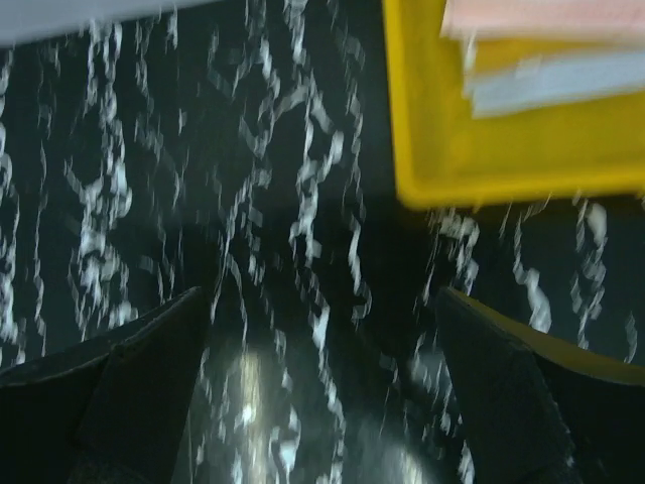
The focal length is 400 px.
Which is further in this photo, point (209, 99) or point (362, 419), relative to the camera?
point (209, 99)

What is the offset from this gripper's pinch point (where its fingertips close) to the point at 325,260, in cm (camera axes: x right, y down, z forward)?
(0.0, -0.7, 20.0)

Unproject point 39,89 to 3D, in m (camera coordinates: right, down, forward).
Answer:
(-0.310, -0.170, 0.422)

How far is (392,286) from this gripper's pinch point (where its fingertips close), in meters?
0.197

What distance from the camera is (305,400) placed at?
0.336 metres

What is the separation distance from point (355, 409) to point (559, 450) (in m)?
0.276

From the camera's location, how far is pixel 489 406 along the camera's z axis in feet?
0.336

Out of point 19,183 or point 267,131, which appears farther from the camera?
point 19,183

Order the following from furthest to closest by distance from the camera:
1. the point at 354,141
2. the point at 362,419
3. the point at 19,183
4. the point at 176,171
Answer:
the point at 19,183, the point at 176,171, the point at 354,141, the point at 362,419

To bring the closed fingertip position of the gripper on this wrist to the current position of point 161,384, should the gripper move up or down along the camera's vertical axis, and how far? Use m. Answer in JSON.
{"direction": "down", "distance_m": 0.018}

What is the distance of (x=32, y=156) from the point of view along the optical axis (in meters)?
0.413

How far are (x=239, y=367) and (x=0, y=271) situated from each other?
275 millimetres

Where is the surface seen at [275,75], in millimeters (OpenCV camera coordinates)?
(-49, -165, 380)

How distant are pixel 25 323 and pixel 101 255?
0.103m

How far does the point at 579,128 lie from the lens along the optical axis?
325 mm

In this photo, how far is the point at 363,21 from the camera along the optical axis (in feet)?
1.222

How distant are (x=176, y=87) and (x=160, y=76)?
2.3 cm

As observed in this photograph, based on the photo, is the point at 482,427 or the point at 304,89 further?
the point at 304,89

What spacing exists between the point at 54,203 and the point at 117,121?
0.346ft

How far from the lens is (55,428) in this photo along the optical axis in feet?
0.213

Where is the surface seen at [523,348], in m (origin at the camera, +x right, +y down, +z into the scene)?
(0.044, 0.023, 0.087)

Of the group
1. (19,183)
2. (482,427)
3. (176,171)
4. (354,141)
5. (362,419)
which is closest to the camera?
(482,427)

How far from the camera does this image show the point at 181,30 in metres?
0.403

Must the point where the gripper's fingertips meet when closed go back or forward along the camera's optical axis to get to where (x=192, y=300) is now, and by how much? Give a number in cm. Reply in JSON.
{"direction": "back", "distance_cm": 1.8}

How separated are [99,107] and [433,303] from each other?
1.269 ft

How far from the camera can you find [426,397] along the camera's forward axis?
1.054 ft

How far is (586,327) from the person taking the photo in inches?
12.16
